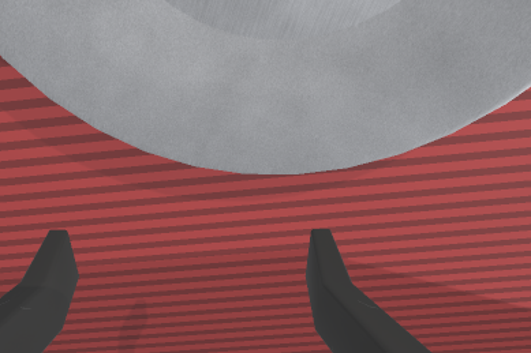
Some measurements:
### How far to the side of the end effector does the spot at pixel [276, 188] lie?
3.7 centimetres to the right

### Sideways, where's the spot at pixel [98, 315] compared to the fingertips?
6.7 centimetres to the left

### What forward distance along the gripper's axis separates the fingertips from the spot at pixel [98, 315]?
10.5 centimetres

### How far away does the spot at pixel [157, 331] sit from the point where this was shot?
32.7 centimetres

### What forward advance puts the fingertips level with the spot at pixel [276, 188]?
10.5 centimetres

